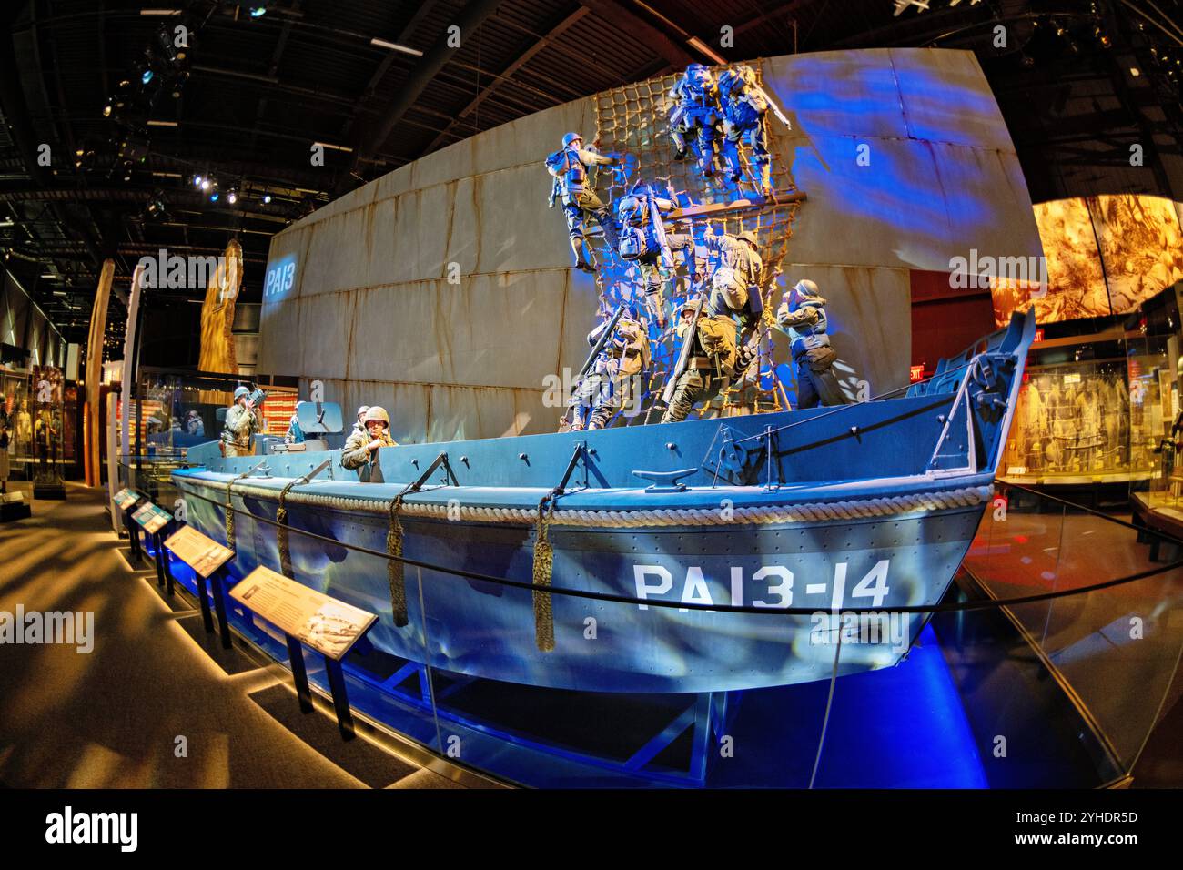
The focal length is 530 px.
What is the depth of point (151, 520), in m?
4.195
